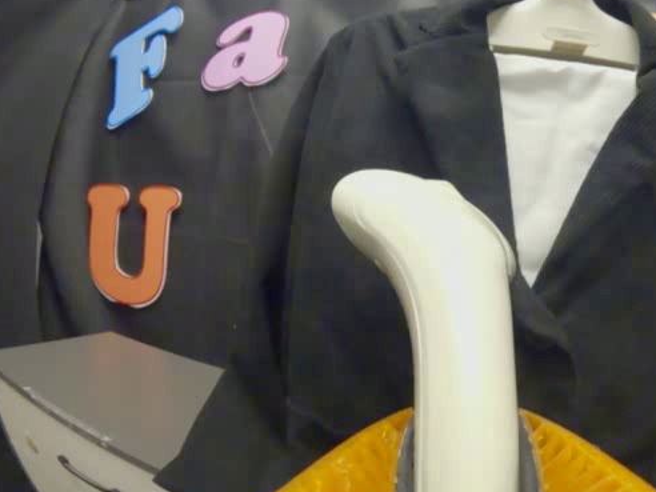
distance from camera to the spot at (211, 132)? 85.0 centimetres
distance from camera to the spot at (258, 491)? 27.8 centimetres
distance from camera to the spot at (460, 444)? 9.2 centimetres
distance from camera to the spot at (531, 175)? 26.8 centimetres
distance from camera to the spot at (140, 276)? 88.1 centimetres
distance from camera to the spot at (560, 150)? 26.4 centimetres
